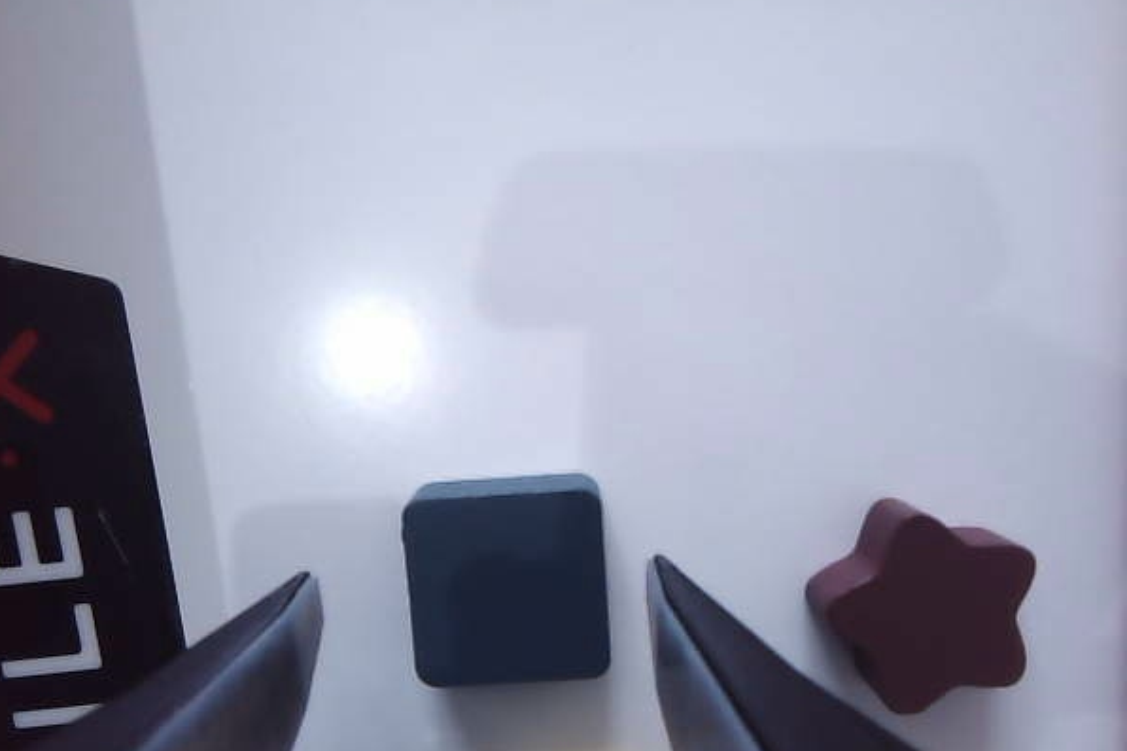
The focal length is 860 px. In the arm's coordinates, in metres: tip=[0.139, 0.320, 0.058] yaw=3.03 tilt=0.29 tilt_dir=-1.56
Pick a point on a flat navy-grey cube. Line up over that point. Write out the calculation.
Flat navy-grey cube: pixel (505, 581)
Spot straight below the gripper: (481, 589)
Error right in the image ~ 0.004 m
Error up in the image ~ 0.001 m
Image right, in the arm's axes = (cos(yaw), sin(yaw)) = (cos(3.03), sin(3.03)) = (-0.994, 0.111)
Image up, in the arm's axes = (-sin(yaw), cos(yaw)) = (-0.111, -0.994)
Move = error right * image right + error up * image up = 0.004 * (-0.994, 0.111) + 0.001 * (-0.111, -0.994) = (-0.004, -0.001) m
Goal = tip + move = (0.139, 0.320) + (-0.004, -0.001) = (0.135, 0.319) m
Distance to move = sqrt((-0.004)**2 + (-0.001)**2) = 0.004 m
Lined up before the move (within 0.02 m)? 0.004 < 0.02, so yes
